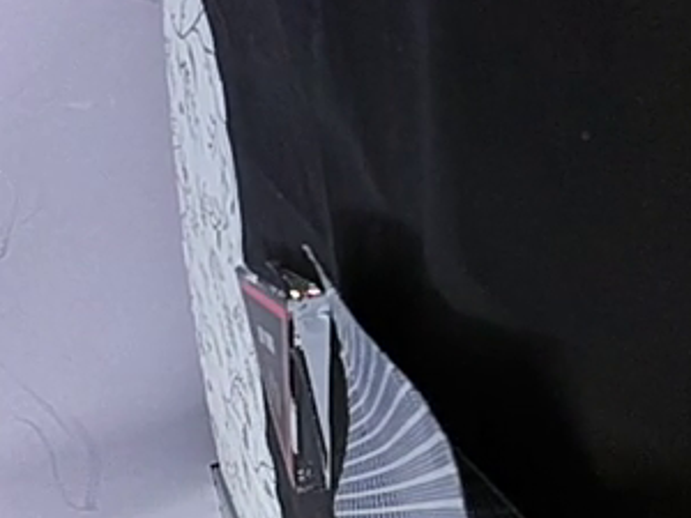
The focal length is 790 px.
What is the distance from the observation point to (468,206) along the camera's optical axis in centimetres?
9.3

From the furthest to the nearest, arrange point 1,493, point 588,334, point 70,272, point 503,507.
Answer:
1. point 1,493
2. point 70,272
3. point 503,507
4. point 588,334

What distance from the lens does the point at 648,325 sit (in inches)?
2.52

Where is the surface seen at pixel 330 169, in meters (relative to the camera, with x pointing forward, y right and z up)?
(0.148, -0.003, 0.017)

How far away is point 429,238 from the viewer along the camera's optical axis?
107 mm

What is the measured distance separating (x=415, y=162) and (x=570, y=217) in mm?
37

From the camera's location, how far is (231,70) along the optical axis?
0.223 m

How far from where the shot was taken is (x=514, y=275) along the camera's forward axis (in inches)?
3.36

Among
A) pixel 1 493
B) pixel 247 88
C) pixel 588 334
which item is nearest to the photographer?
pixel 588 334

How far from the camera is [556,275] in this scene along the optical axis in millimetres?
77

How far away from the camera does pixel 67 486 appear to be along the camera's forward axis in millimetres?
596

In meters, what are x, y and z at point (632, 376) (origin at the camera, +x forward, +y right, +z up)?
(0.068, 0.026, -0.011)

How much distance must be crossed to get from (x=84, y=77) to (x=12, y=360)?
21.4 cm

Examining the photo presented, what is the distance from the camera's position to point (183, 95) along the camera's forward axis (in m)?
0.383

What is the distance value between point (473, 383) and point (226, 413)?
34.0cm

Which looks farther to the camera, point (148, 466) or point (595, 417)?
point (148, 466)

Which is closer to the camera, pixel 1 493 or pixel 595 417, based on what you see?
pixel 595 417

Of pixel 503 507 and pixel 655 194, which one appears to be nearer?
pixel 655 194

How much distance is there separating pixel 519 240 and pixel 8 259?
50.8 cm

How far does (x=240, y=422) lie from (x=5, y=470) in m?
0.308

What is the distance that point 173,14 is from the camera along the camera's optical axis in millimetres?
380

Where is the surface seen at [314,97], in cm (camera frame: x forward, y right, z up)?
(14.8, -0.6, 3.1)
